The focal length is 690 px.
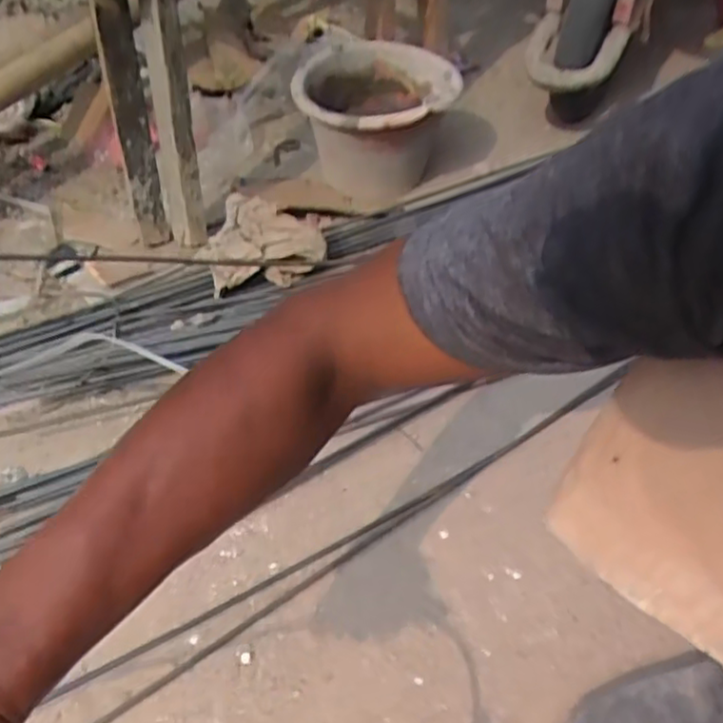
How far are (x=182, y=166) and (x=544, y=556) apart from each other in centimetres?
79.9

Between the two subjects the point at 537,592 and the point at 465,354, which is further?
the point at 537,592

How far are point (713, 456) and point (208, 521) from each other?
0.232 metres

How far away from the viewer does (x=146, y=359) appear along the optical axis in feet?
2.998

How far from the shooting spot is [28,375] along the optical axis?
37.32 inches

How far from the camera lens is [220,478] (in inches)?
13.54

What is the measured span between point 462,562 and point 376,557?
8.9 centimetres

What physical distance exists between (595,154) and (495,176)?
3.062 feet

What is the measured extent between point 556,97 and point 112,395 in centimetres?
87.2

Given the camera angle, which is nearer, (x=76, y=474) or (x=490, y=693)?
(x=490, y=693)

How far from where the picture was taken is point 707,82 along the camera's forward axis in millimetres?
225

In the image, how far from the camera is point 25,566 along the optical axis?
306 mm

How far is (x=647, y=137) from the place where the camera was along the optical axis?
9.02 inches

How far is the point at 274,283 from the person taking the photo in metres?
1.048

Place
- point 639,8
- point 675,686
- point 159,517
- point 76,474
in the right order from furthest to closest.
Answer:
point 639,8, point 76,474, point 675,686, point 159,517

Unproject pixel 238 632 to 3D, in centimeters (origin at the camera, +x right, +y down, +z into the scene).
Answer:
(-12.1, 26.6, 67.6)

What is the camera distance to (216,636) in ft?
2.206

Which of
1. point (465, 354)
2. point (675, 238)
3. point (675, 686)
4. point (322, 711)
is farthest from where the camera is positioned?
point (322, 711)

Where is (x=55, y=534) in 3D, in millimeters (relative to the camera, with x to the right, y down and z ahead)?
(-139, 78, 312)

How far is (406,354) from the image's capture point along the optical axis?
32.5 cm

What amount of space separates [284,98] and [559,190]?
1.196 meters

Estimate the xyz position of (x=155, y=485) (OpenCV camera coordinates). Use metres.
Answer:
(-0.099, 0.060, 0.331)
